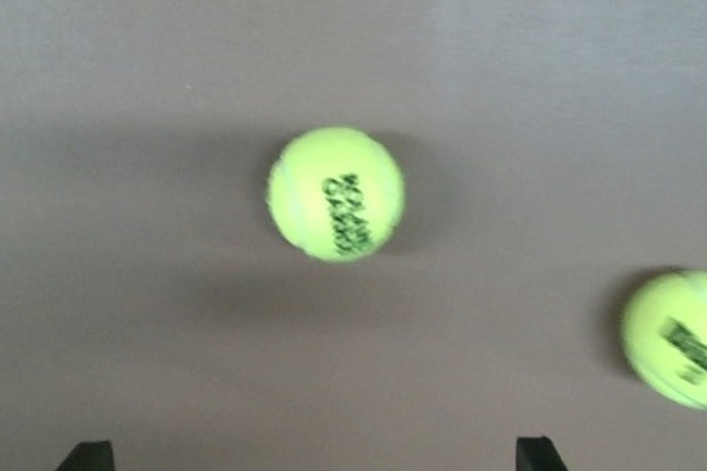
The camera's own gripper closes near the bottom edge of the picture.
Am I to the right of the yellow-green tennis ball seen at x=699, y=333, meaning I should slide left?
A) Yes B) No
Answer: B
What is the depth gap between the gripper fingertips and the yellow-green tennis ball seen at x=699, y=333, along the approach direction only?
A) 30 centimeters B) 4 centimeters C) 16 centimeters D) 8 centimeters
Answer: C
